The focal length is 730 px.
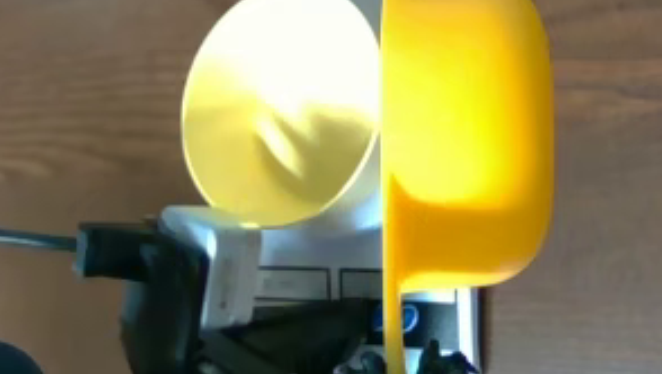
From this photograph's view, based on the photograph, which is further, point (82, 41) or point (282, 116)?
point (82, 41)

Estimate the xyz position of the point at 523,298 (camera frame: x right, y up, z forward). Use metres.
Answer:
(0.094, -0.054, 0.352)

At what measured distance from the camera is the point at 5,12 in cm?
63.7

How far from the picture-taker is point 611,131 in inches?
13.33

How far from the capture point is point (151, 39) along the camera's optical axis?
53.0cm

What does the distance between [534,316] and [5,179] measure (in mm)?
444

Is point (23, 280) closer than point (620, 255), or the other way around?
point (620, 255)

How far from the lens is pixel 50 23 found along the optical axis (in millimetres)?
600

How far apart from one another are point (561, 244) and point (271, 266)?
0.526 ft

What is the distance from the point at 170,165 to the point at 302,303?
0.514ft

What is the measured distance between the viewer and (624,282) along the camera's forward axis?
12.88 inches

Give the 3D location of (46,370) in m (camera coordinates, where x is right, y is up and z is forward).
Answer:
(-0.203, -0.132, 0.544)

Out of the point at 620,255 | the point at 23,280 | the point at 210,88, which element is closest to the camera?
the point at 620,255

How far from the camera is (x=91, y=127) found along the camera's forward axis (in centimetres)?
55.3

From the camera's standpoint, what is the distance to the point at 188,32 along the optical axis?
1.672ft

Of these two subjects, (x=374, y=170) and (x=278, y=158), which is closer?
(x=374, y=170)

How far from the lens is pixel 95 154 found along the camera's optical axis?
54.6 centimetres

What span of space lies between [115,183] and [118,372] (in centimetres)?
12.9

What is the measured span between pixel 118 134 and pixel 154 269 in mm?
267

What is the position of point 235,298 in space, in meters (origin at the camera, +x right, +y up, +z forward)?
(-0.037, -0.044, 0.293)

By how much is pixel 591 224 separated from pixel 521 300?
0.050m

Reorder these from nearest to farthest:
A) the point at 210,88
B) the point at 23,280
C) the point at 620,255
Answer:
the point at 620,255 < the point at 210,88 < the point at 23,280

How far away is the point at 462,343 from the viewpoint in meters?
0.349
